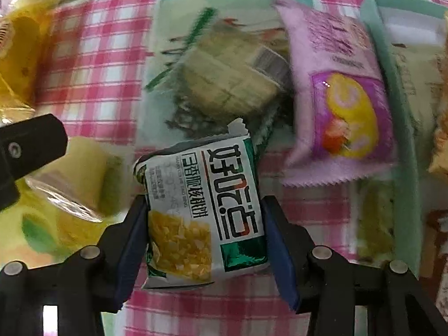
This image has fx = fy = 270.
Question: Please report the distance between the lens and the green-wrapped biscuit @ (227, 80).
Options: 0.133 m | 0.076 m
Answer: 0.133 m

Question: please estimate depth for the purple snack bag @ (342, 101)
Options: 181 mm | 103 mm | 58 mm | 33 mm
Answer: 103 mm

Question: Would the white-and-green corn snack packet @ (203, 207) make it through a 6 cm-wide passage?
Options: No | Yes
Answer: Yes

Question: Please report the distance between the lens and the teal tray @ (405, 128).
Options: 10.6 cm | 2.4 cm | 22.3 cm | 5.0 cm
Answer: 10.6 cm

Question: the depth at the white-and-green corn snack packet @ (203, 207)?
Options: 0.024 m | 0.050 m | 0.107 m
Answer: 0.107 m

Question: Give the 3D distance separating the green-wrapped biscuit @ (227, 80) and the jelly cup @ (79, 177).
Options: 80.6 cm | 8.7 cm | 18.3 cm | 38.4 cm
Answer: 8.7 cm

